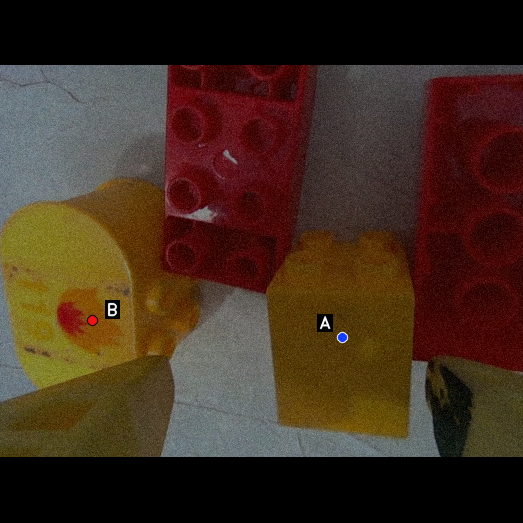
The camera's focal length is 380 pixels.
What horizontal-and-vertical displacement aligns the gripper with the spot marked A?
Shift it 9 millimetres to the right and 15 millimetres up.
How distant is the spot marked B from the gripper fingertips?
It's 55 millimetres.
